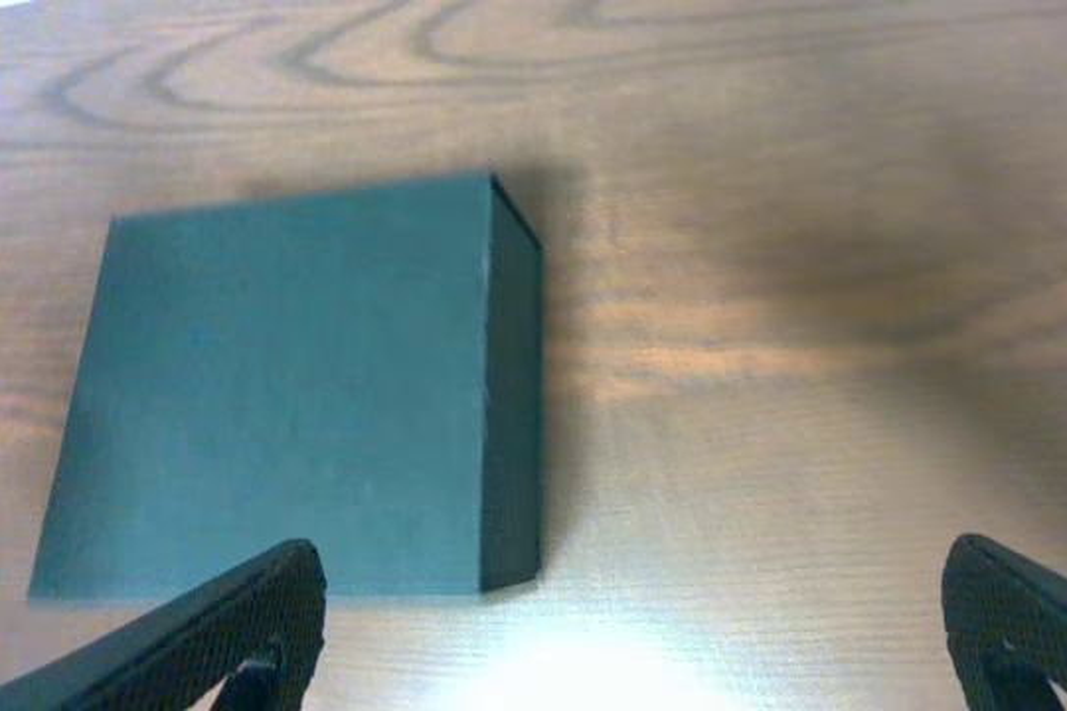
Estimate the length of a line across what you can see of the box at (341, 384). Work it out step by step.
Real span ≈ 21.4 cm
Opposite edges: (73, 389), (539, 382)
Span in pixels = √((539 − 73)² + (389 − 382)²) = 466 px
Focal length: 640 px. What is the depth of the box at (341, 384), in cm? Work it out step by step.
Depth = focal length × real span / span in pixels = 640 × 21.4 / 466 = 29.4 cm
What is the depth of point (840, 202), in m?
0.339
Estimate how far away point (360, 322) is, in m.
0.275
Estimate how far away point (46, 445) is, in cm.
38.9
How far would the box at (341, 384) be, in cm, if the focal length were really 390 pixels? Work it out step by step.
Depth = focal length × real span / span in pixels = 390 × 21.4 / 466 = 17.9 cm
